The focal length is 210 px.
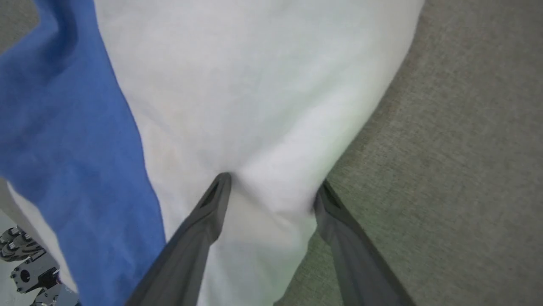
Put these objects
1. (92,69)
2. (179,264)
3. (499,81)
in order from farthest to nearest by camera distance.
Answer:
(92,69)
(499,81)
(179,264)

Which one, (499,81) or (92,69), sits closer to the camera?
(499,81)

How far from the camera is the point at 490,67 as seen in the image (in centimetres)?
10.3

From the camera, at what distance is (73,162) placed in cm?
13.7

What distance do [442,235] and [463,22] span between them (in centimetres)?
11.2

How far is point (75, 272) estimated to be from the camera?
13.7 centimetres

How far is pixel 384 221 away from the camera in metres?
0.108

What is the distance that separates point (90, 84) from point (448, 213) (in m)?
0.221

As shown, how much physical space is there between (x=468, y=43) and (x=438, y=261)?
0.115m

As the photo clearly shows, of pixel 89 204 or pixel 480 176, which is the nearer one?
pixel 480 176

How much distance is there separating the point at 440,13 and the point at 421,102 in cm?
4.9

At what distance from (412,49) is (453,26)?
26 millimetres

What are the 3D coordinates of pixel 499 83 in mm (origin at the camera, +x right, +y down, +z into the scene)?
(119, -35, 103)

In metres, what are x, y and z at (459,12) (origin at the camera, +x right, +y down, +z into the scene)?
(0.100, -0.074, 0.105)

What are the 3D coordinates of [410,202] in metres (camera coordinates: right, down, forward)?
(0.072, 0.026, 0.106)

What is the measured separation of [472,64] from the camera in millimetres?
104

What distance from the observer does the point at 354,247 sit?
0.226ft

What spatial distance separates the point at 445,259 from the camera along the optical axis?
4.15 inches

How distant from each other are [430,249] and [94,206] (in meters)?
0.204

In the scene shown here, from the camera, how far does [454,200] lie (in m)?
0.104

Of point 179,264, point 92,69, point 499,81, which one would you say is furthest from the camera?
point 92,69

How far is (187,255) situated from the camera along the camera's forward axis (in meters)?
0.066

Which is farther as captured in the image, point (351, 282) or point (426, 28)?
point (426, 28)
